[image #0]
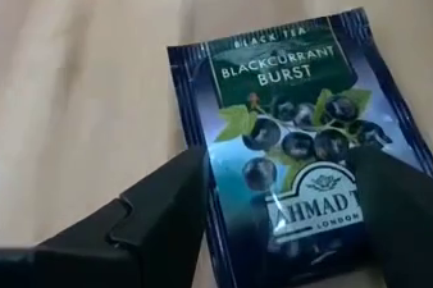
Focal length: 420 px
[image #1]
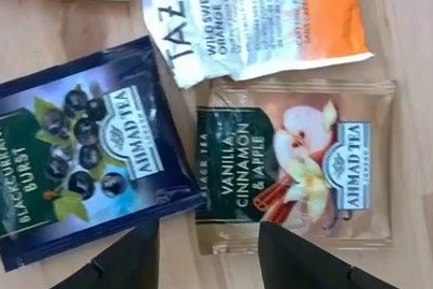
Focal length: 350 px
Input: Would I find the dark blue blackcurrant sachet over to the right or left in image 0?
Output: right
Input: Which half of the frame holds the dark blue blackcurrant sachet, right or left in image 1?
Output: left
